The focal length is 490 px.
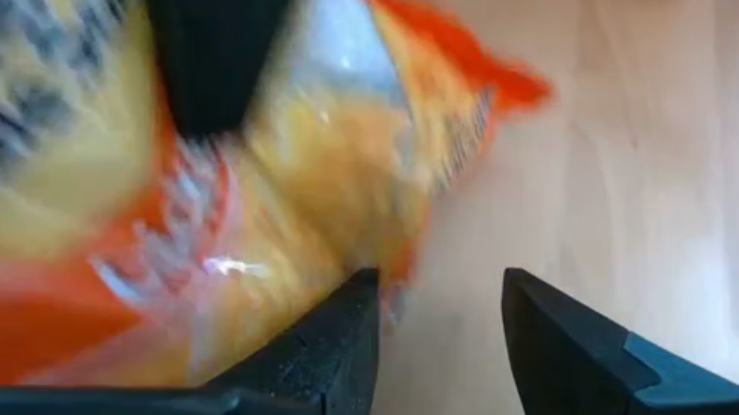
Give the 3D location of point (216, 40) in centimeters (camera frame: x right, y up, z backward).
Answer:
(-2.6, 2.9, -8.5)

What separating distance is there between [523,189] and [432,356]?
0.169 feet

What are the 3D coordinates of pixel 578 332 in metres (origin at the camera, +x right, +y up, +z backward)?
(0.032, -0.019, -0.073)

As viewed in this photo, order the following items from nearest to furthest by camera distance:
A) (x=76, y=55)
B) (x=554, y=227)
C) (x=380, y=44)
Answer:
(x=76, y=55)
(x=380, y=44)
(x=554, y=227)

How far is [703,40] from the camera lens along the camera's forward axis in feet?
0.52

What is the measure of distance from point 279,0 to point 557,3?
10.9cm

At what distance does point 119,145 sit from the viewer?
0.08 meters

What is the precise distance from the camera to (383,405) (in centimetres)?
11.1

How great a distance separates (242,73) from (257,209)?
25 mm

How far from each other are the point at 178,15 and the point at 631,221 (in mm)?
121

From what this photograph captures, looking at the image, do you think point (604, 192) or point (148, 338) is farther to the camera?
point (604, 192)

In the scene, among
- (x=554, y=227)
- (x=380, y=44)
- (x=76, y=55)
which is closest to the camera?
(x=76, y=55)

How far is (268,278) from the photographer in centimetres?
9.4

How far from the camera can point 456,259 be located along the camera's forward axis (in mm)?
124

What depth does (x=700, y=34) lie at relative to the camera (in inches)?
6.28

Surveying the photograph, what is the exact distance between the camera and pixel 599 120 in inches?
5.63

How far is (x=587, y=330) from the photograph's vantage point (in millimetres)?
74

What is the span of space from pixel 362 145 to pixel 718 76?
0.433 ft

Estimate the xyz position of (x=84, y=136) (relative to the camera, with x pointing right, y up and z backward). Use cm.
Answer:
(-4.5, 1.1, -8.0)

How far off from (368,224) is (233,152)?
0.100 feet

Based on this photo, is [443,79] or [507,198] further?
[507,198]

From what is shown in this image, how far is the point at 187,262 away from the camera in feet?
0.29

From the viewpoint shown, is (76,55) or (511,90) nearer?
(76,55)
